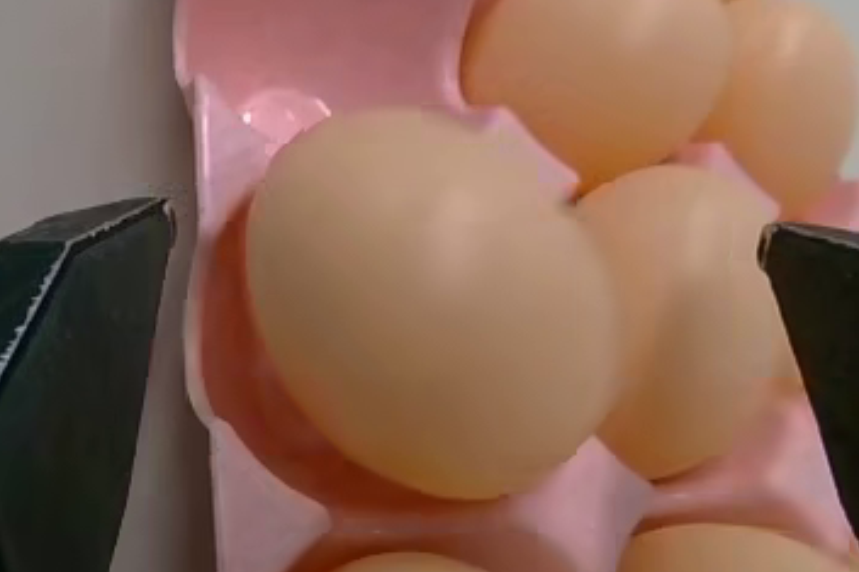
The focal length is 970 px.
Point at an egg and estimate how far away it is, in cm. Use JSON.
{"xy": [429, 293], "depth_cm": 10.2}
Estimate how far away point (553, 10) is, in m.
0.15
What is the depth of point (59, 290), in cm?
7.0
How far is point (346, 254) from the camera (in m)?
0.10
